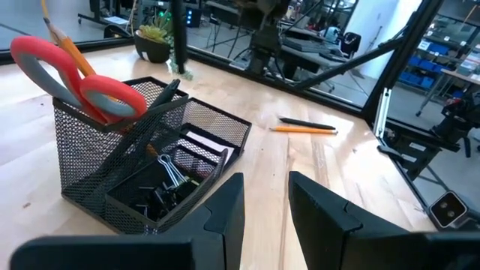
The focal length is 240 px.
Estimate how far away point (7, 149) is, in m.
0.243
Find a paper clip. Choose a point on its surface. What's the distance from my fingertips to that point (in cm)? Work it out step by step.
Where the fingertips would meet: pixel (264, 180), depth ≈ 11.0 cm
Paper clip: pixel (163, 158), depth ≈ 24.8 cm
Ahead = object depth - fingertip depth = 24.8 - 11.0 = 13.8 cm
Right of the fingertips ≈ -9.0 cm
Down from the fingertips ≈ 0.2 cm
Total distance = sqrt(ahead^2 + right^2 + down^2) = sqrt(13.8^2 + (-9.0)^2 + 0.2^2) = 16.5 cm
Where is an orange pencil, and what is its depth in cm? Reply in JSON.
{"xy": [279, 128], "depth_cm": 47.5}
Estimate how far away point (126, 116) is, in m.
0.164
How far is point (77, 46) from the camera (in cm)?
51.0
